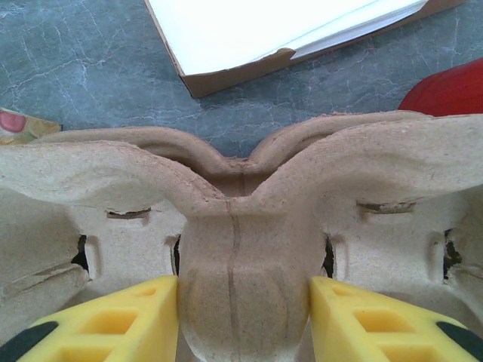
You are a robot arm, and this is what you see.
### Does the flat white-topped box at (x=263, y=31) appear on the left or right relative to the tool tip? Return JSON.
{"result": "right"}

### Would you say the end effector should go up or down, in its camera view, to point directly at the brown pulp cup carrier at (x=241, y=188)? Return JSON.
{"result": "up"}

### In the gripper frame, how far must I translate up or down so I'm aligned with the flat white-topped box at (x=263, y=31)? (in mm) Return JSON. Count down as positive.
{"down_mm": -75}

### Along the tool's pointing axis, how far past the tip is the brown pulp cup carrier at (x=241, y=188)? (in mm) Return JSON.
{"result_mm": 30}

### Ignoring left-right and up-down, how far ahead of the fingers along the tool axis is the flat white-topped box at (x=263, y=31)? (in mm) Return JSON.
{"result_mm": 113}

